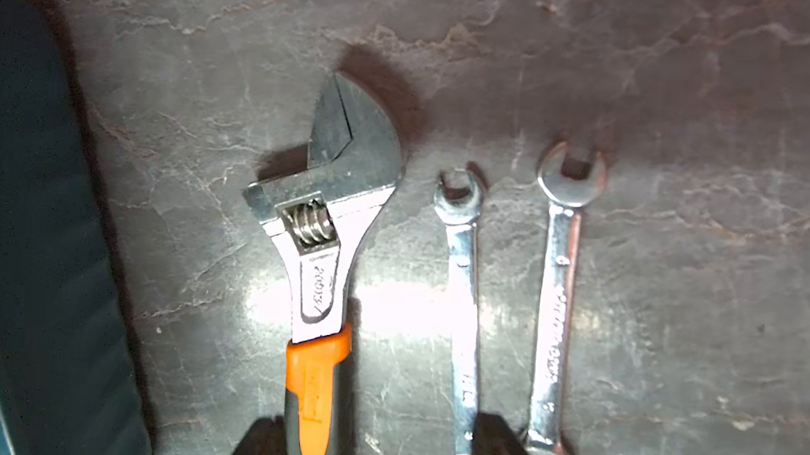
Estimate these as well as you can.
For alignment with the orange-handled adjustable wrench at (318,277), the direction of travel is left.
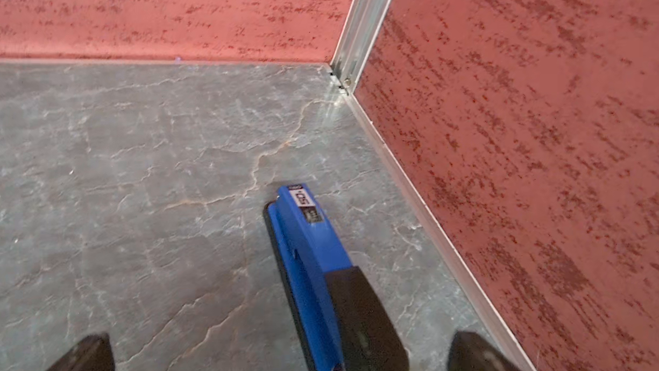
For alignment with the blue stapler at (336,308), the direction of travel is right.
